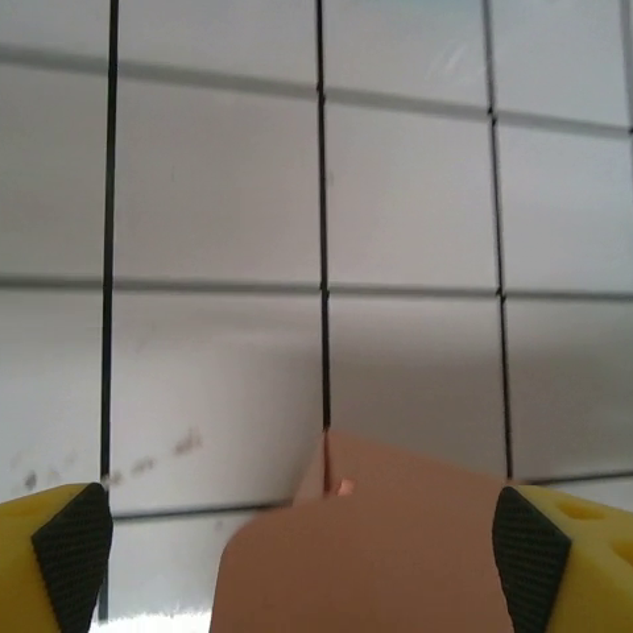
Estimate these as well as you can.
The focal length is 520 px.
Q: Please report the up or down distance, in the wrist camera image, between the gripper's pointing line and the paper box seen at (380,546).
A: down: 12.5 cm
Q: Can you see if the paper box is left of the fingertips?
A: no
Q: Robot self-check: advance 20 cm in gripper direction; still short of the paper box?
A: no
